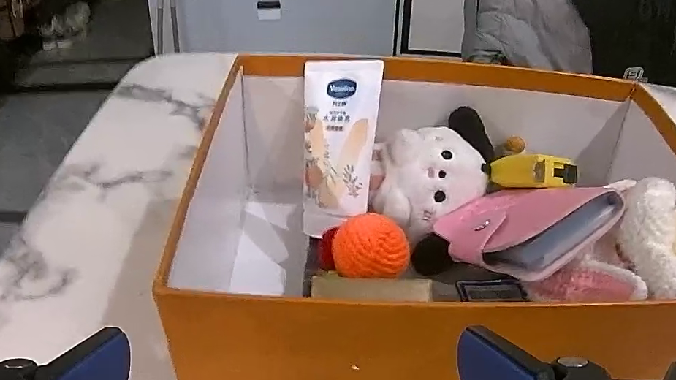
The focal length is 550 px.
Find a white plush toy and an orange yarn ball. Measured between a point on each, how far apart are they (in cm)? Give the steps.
White plush toy: pixel (425, 171), depth ~ 34.0 cm
Orange yarn ball: pixel (370, 246), depth ~ 28.5 cm
Gap in the image plane ~ 6.1 cm
Depth gap = 34.0 - 28.5 = 5.5 cm
Total distance = sqrt(gap in the image plane**2 + depth gap**2) = sqrt(6.1**2 + 5.5**2) = 8.2 cm
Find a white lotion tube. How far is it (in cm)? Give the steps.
Position in the image: (343, 145)
Edge pixels: (304, 148), (373, 148)
Span in pixels = 373 - 304 = 69 px
True span ~ 4.5 cm
Distance = focal length * true span / span in pixels = 550 * 4.5 / 69 = 35.9 cm
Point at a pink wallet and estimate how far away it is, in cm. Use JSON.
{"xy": [531, 226], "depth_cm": 25.1}
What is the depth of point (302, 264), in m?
0.365
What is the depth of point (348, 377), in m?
0.219
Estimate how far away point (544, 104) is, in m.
0.359
